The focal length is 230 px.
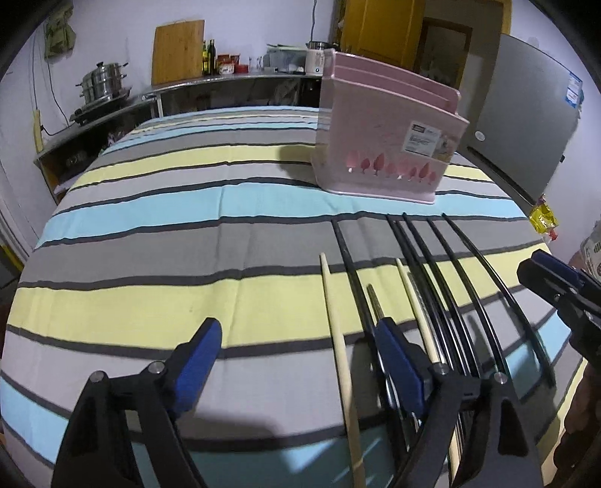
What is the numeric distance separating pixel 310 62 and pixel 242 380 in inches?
58.66

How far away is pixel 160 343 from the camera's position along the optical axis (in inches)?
4.34

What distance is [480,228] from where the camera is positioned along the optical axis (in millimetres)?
213

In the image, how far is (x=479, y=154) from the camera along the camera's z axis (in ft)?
2.677

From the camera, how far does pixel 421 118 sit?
15.6 centimetres

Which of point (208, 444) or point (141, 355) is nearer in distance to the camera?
point (208, 444)

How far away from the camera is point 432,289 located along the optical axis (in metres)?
0.152

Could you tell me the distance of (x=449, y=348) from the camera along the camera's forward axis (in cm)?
12.3

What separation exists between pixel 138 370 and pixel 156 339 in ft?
0.075

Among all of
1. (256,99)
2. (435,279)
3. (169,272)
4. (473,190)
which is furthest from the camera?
(256,99)

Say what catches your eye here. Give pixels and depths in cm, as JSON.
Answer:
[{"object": "pink utensil basket", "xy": [383, 150], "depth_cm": 18.6}, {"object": "striped tablecloth", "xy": [150, 210], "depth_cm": 17.7}]

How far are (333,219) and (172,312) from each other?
0.140 meters

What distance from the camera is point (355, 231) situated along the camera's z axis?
7.22 inches

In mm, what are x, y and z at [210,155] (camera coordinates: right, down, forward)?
(-104, -124, 246)

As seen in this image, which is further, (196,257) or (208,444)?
(196,257)

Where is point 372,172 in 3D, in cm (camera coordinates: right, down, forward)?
(7.3, -8.3, 20.5)

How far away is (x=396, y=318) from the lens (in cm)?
13.6

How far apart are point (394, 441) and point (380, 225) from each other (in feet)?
0.547
